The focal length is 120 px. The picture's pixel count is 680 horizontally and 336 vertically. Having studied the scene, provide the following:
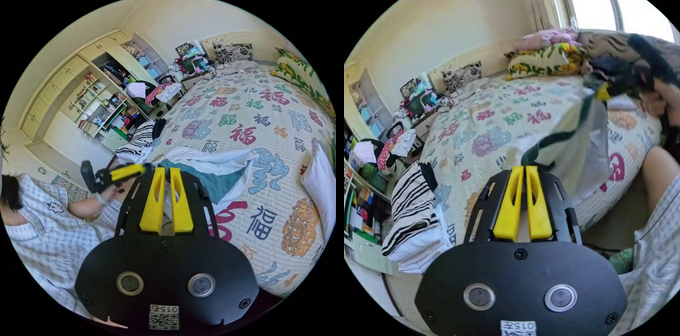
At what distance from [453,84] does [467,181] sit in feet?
7.21

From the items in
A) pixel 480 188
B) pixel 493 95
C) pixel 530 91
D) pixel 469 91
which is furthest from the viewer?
pixel 469 91

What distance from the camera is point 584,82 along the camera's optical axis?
83.6 centimetres

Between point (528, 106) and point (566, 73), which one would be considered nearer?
point (528, 106)

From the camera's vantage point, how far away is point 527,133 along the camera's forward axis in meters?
0.60

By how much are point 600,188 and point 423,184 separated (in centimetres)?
80.3

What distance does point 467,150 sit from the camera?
26.75 inches

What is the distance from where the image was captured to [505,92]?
1124mm

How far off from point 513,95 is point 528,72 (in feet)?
2.72

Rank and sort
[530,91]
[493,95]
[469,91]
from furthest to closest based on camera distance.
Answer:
1. [469,91]
2. [493,95]
3. [530,91]

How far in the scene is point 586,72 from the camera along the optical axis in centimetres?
92.9

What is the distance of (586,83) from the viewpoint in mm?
811

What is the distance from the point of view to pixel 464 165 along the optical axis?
612 millimetres

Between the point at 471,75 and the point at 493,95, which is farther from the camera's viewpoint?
the point at 471,75

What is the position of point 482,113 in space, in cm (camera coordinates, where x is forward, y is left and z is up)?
(93.1, 26.4, 47.0)

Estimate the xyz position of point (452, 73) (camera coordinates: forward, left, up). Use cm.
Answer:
(164.0, 121.9, 180.8)

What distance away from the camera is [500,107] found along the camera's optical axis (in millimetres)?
894

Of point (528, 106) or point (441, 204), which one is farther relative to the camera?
point (528, 106)

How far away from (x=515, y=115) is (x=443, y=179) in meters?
0.62

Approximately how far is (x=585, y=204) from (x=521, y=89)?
1210 millimetres

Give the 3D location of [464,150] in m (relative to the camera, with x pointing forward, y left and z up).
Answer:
(0.689, 0.300, 0.106)

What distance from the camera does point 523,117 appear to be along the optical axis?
0.70m

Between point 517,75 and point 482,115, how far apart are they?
1106 millimetres
